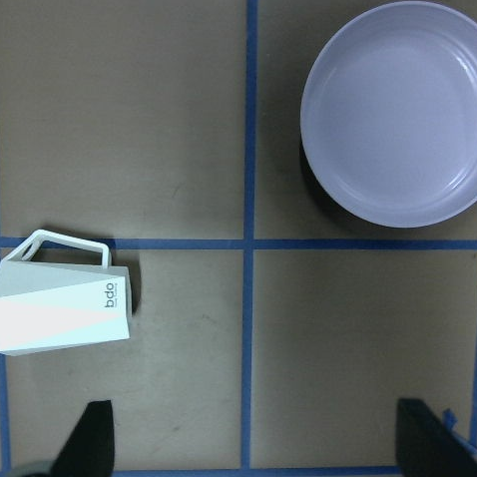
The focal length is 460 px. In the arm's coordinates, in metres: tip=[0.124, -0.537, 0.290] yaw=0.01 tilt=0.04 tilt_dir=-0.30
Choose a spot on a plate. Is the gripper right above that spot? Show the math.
Plate: pixel (410, 102)
Where the gripper would land: (221, 262)
Offset right in the image ≈ 0.180 m
Offset up in the image ≈ 0.150 m
Image right, in the arm's axes = (cos(yaw), sin(yaw)) = (cos(0.01), sin(0.01)) = (1.000, 0.010)
Image up, in the arm's axes = (-sin(yaw), cos(yaw)) = (-0.010, 1.000)
Move = offset right × image right + offset up × image up = 0.180 × (1.000, 0.010) + 0.150 × (-0.010, 1.000) = (0.178, 0.152) m
Goal = tip + move = (0.124, -0.537) + (0.178, 0.152) = (0.302, -0.385) m
Distance to move = √(0.178² + 0.152²) = 0.234 m
Lined up (within 0.02 m)? 0.234 ≥ 0.02, so no
